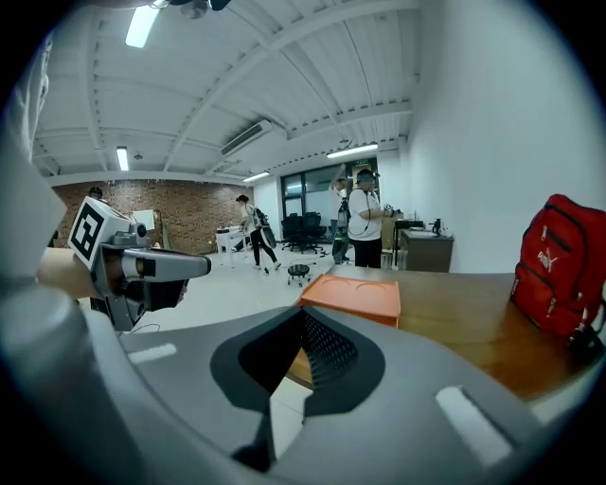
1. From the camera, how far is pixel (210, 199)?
Estimated at 4.42 meters.
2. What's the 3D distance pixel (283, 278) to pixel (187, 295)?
Looks like 1.64 meters.
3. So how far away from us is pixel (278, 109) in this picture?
Looks like 1.98 meters.
